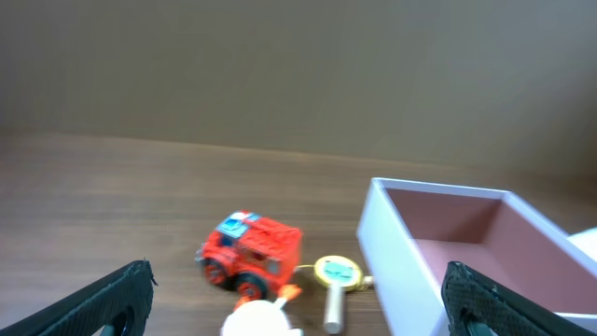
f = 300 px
[request] The red toy fire truck: move left or right to align with the gripper?
[reply] right
[request] Determine whether the gripper fingers lie to the left or right of the white toy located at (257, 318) in image coordinates.
[reply] right
[request] To get to the white toy, what vertical direction in the photo does the red toy fire truck need to move in?
[reply] down
